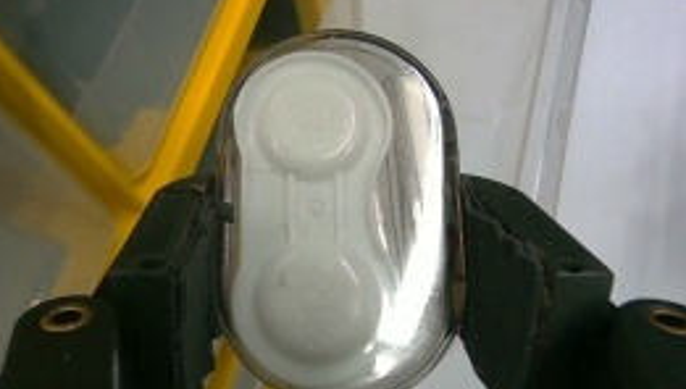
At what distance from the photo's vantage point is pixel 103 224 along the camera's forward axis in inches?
5.40

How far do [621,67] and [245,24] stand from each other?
1.027 ft

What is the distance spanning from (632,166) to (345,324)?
0.342 m

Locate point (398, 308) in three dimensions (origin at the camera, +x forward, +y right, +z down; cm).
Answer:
(8.1, 0.8, 1.6)

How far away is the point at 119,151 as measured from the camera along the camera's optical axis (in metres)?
0.148

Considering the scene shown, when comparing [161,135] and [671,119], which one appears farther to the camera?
[671,119]

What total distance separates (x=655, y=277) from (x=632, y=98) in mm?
122

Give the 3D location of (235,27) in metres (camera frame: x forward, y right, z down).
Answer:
(0.173, -0.033, -0.051)

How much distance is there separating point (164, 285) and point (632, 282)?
12.99 inches

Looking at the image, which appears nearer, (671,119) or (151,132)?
(151,132)

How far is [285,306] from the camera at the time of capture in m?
0.079

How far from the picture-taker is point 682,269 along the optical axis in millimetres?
340

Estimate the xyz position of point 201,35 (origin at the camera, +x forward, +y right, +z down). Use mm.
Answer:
(173, -44, -49)

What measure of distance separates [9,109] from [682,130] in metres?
0.390

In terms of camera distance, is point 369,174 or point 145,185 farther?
point 145,185

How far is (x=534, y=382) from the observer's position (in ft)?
0.239

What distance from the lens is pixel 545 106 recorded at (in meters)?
0.177

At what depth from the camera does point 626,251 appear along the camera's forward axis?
0.347 m

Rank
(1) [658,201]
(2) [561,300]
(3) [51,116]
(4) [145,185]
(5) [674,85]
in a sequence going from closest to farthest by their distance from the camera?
(2) [561,300] → (3) [51,116] → (4) [145,185] → (1) [658,201] → (5) [674,85]

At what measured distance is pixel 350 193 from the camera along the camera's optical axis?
84mm

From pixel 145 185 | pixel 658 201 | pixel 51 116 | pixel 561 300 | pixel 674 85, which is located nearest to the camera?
pixel 561 300

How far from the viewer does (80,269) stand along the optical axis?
13.7cm

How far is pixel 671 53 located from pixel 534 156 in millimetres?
298
